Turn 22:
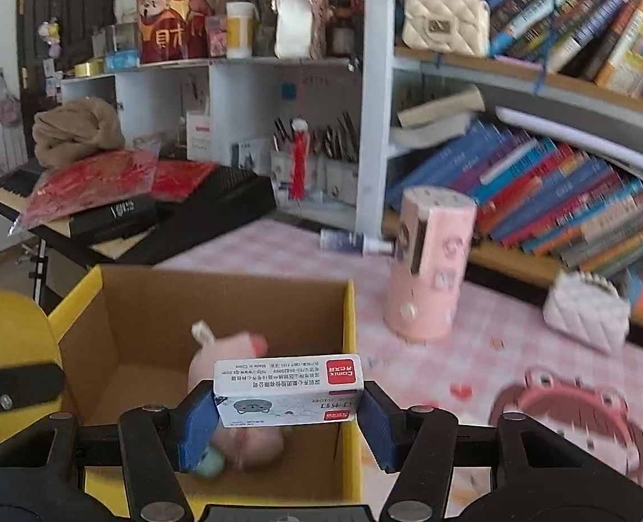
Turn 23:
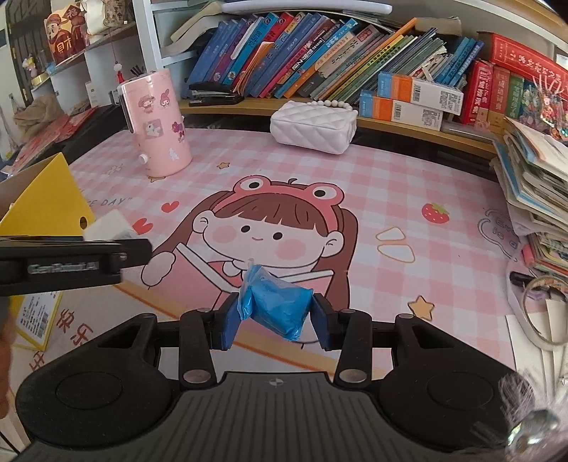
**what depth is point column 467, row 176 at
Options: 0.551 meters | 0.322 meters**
0.322 meters

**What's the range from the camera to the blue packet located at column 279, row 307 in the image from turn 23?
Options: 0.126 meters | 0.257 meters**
0.126 meters

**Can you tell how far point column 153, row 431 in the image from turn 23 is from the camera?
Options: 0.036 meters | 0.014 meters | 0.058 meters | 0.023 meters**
0.036 meters

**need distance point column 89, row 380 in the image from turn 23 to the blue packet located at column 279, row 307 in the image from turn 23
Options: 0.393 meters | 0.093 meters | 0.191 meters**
0.093 meters

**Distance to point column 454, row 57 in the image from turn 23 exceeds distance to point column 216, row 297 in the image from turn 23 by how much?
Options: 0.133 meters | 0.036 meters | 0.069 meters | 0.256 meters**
0.069 meters

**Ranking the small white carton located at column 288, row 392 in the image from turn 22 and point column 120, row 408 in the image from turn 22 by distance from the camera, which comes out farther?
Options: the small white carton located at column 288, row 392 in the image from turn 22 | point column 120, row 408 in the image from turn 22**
point column 120, row 408 in the image from turn 22

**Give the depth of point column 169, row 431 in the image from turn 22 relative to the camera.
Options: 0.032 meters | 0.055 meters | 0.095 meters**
0.095 meters

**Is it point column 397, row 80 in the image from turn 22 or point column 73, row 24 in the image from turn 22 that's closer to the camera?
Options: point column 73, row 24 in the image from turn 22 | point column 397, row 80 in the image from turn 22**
point column 397, row 80 in the image from turn 22

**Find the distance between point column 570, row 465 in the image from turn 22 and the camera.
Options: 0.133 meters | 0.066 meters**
0.066 meters

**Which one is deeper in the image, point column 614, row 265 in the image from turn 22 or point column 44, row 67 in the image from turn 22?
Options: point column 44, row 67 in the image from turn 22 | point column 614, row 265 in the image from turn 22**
point column 44, row 67 in the image from turn 22

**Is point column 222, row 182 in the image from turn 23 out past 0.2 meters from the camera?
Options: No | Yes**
Yes

